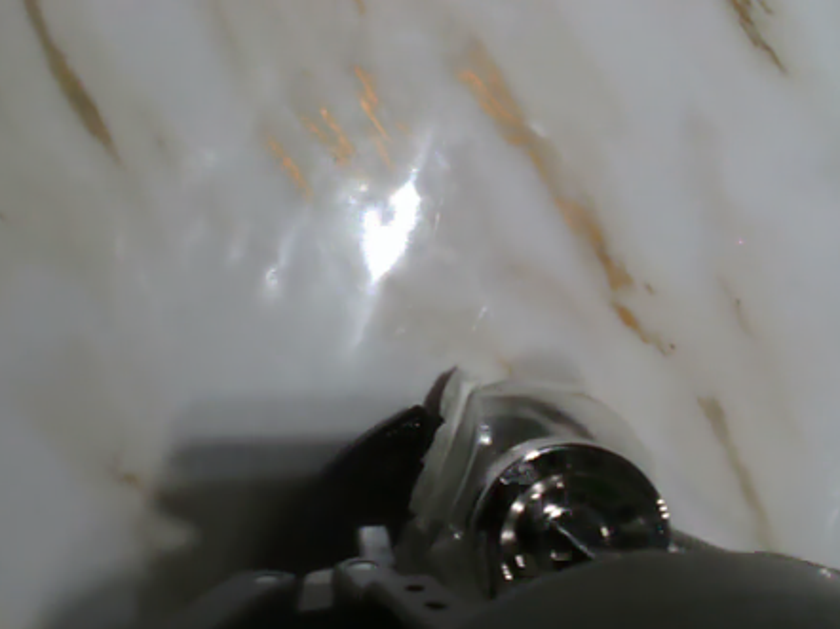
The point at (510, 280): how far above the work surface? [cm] 0.0
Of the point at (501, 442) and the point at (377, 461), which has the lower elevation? point at (377, 461)
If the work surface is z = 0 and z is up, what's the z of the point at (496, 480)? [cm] 8.1
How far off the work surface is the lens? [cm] 30.8
